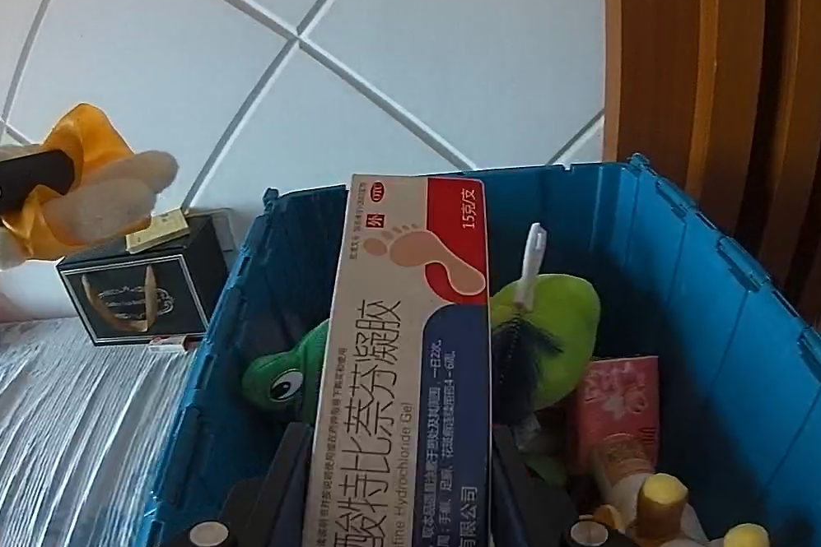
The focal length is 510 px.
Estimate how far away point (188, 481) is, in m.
0.233
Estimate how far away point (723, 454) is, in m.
0.336
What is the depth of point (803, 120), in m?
0.514
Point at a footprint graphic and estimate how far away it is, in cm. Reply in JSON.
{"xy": [436, 252], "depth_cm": 13.3}
